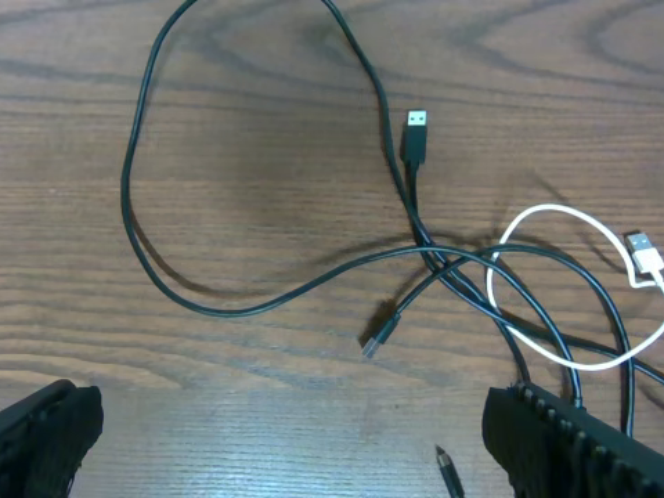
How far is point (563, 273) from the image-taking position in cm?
31.6

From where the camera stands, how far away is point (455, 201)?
1.053 feet

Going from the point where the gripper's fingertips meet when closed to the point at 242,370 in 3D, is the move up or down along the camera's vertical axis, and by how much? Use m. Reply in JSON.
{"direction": "down", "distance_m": 0.046}

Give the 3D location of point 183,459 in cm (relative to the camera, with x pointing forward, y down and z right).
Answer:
(28.1, 13.6, -9.6)

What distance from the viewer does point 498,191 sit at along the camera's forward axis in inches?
12.75

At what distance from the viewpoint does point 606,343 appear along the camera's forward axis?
1.015 feet

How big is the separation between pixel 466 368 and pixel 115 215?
0.262 m

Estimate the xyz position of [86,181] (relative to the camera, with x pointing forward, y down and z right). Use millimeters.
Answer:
(309, -48, -177)

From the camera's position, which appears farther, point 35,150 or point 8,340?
point 35,150

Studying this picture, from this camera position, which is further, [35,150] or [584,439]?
[35,150]

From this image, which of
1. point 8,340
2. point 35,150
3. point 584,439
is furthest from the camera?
point 35,150

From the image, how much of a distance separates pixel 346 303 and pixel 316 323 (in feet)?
0.079

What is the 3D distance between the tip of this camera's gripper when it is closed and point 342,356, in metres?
0.207

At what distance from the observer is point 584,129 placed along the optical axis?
335 mm

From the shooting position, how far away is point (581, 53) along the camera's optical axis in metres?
0.346

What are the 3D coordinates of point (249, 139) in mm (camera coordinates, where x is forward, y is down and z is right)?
(321, -79, -60)

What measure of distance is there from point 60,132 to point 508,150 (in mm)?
326

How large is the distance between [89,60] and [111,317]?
7.72 inches

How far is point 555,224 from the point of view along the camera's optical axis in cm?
32.2

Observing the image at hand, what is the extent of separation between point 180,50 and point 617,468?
0.356 metres

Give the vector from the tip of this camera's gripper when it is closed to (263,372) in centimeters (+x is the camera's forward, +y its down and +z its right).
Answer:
(19.9, 4.8, -3.7)

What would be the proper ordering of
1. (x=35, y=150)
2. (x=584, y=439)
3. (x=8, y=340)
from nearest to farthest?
(x=584, y=439)
(x=8, y=340)
(x=35, y=150)

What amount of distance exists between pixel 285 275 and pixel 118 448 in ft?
0.514

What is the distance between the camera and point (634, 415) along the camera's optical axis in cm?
30.2

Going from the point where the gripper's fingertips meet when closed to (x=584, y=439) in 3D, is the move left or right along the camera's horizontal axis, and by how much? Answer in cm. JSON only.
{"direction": "right", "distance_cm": 4.8}

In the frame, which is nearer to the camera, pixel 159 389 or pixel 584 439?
pixel 584 439

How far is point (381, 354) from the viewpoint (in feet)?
0.984
